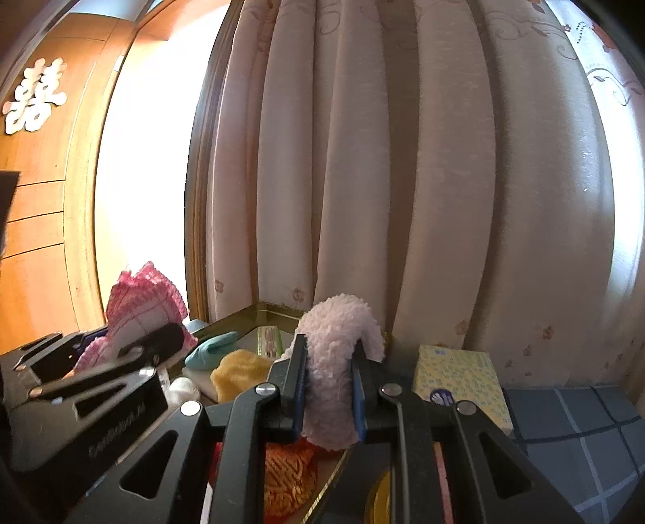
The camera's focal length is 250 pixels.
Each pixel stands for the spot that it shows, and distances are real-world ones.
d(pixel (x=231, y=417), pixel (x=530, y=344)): 330 mm
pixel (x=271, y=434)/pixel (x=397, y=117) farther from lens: Pixel (x=397, y=117)
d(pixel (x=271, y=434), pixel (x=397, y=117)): 280 mm
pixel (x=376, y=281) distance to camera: 273 mm
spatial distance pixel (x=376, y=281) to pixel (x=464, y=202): 128 mm
